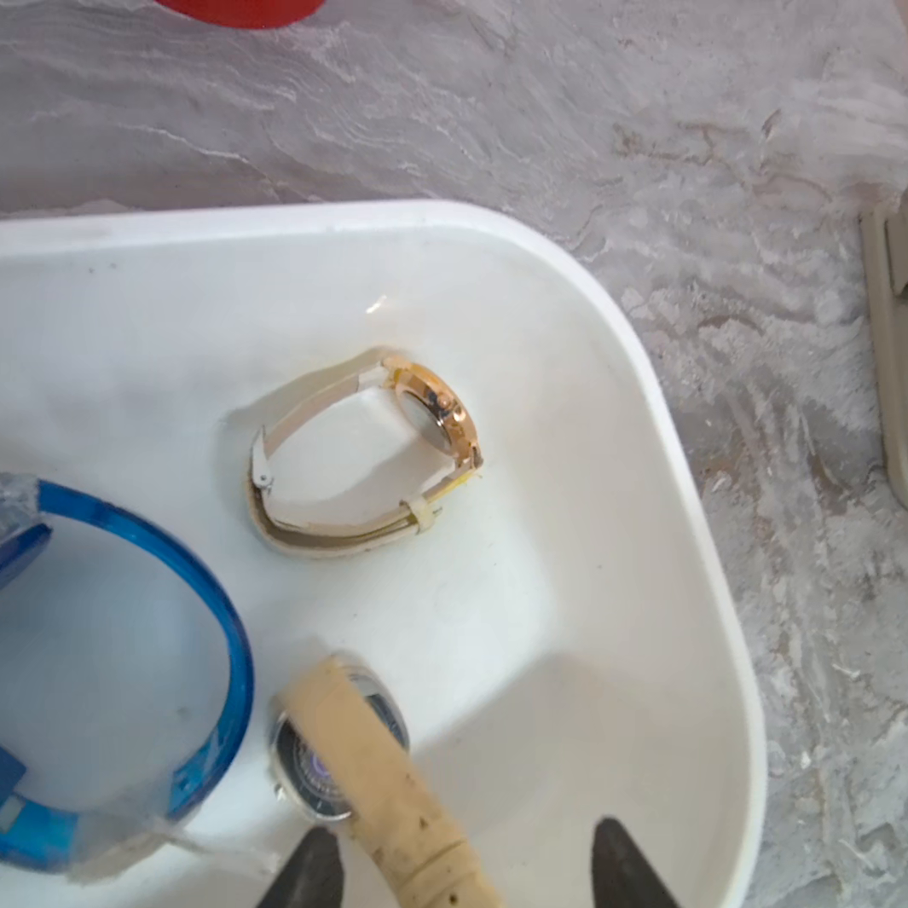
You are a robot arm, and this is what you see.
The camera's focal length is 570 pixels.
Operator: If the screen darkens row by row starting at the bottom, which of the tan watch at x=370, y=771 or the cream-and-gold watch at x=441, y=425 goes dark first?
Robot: the tan watch
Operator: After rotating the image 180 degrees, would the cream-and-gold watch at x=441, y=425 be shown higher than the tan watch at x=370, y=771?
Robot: no
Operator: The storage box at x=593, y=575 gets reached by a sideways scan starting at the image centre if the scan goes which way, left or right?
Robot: right
